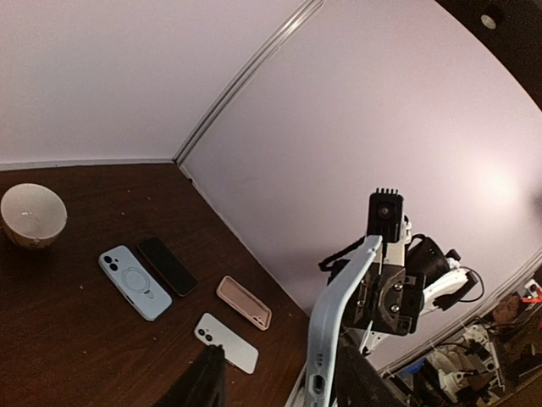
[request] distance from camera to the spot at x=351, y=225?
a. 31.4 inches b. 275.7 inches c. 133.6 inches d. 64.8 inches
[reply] a
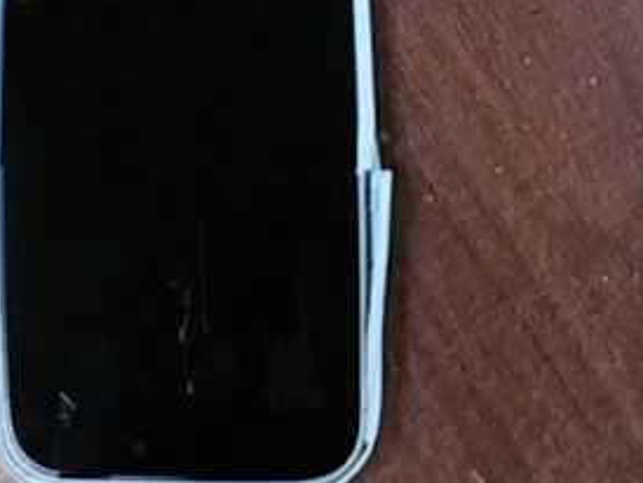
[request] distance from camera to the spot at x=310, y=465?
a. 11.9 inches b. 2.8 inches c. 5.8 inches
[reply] c
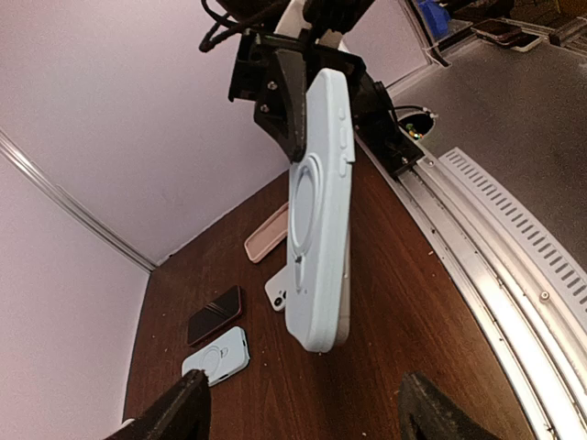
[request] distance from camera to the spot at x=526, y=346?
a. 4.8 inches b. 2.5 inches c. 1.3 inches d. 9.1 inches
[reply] d
